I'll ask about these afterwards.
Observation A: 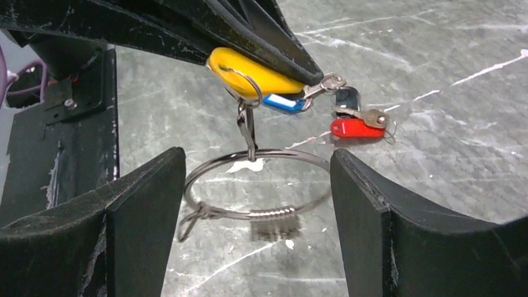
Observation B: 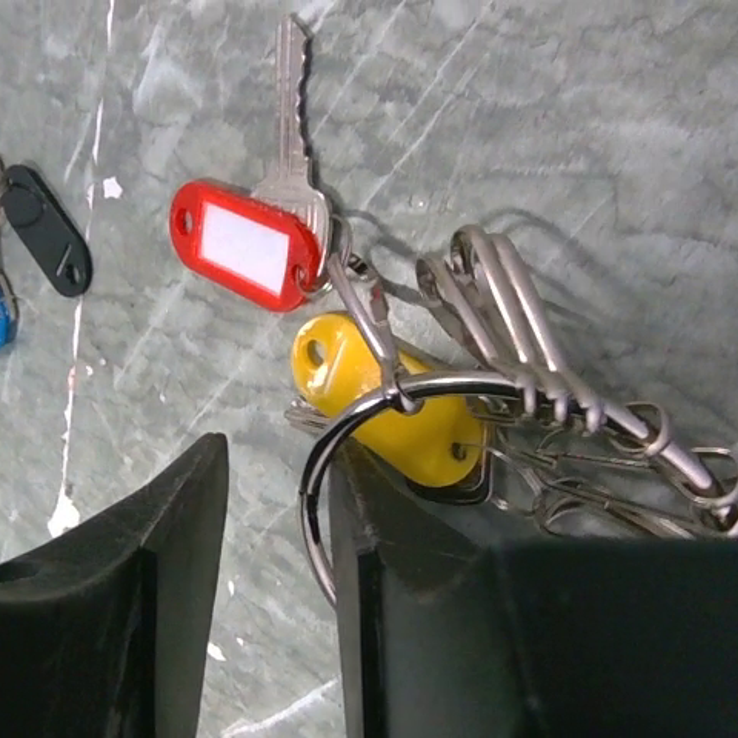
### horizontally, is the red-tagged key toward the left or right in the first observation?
right

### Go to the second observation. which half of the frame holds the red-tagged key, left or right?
left

